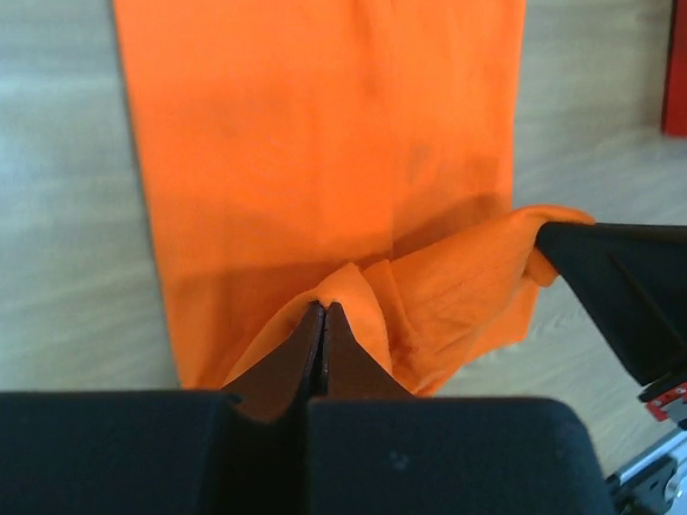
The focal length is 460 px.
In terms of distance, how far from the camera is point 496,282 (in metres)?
0.21

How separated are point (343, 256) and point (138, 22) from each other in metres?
0.13

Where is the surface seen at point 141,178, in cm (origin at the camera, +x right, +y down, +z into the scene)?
(-8.3, -3.2, 18.9)

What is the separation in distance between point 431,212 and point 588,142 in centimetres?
14.9

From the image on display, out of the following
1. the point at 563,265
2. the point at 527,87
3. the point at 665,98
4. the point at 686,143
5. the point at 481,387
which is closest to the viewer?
the point at 563,265

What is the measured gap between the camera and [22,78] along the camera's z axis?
0.16 metres

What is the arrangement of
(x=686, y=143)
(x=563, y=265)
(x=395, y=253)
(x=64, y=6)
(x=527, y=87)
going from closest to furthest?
(x=64, y=6) < (x=563, y=265) < (x=395, y=253) < (x=527, y=87) < (x=686, y=143)

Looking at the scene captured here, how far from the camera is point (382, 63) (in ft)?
0.73

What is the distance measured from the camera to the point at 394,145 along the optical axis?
0.24 m

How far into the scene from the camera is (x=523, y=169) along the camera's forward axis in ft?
0.97

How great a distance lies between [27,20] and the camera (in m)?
0.16

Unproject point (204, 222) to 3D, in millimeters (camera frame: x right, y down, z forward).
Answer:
(-60, -15, 200)

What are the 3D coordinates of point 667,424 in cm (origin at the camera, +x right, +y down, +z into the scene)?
(34.0, 17.5, 47.9)

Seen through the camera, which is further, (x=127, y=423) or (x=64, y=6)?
(x=64, y=6)

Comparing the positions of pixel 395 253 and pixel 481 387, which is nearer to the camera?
pixel 395 253

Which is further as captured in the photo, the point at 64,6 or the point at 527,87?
the point at 527,87

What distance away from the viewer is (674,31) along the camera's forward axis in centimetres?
33.7

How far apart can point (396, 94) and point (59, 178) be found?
156mm

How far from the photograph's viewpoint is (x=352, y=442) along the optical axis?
0.103ft

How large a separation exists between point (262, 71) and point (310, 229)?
7.4cm

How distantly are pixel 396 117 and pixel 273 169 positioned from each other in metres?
0.07

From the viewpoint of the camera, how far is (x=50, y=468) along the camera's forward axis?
0.101 feet

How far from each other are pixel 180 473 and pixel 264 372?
2.28 inches
